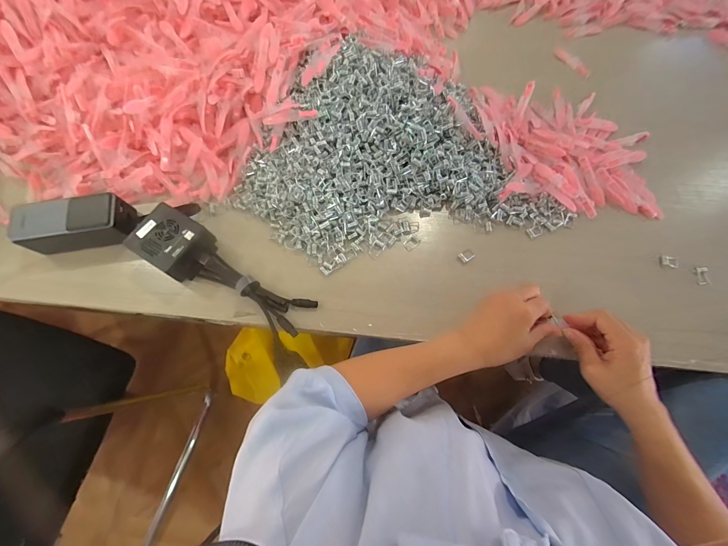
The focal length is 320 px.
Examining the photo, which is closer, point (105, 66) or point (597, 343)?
point (597, 343)

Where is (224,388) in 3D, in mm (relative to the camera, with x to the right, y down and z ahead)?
(-456, 378, 1059)

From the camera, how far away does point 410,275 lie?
0.433 metres

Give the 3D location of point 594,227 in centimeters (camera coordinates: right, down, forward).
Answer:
(31.4, -6.2, 44.2)

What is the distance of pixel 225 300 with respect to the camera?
0.426 meters

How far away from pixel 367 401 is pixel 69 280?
1.423 ft

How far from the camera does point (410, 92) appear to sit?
1.591 feet

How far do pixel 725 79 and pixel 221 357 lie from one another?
53.50 inches

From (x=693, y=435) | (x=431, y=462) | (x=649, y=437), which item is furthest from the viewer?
(x=693, y=435)

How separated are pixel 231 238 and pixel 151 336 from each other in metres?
0.868

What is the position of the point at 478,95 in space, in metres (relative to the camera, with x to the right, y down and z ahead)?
(0.178, -0.277, 0.506)

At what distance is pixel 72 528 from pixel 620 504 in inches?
51.08

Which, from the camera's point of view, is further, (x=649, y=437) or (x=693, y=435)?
(x=693, y=435)

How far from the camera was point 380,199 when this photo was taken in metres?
0.451

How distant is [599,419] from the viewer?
433 mm

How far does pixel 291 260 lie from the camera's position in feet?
1.442

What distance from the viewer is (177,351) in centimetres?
107.3

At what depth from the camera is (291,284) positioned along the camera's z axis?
1.415ft

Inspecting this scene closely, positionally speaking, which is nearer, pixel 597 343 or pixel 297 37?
pixel 597 343

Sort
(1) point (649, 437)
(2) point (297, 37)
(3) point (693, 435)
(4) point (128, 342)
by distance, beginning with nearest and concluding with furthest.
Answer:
(1) point (649, 437)
(3) point (693, 435)
(2) point (297, 37)
(4) point (128, 342)

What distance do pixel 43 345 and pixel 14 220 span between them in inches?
13.60

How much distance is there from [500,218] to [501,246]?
0.138ft

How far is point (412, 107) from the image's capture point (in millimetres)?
461
